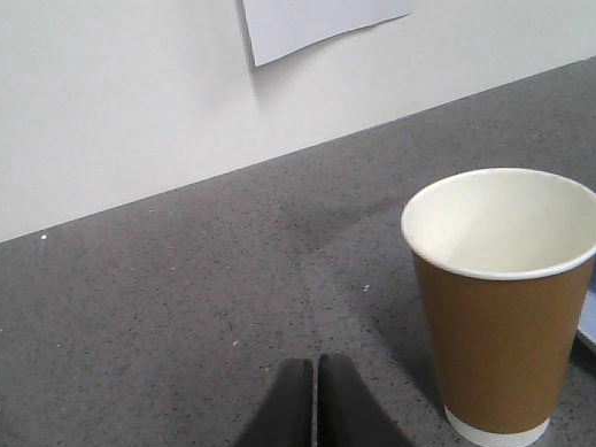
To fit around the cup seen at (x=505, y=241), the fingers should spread 7 centimeters.
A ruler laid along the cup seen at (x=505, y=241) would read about 14 centimeters.
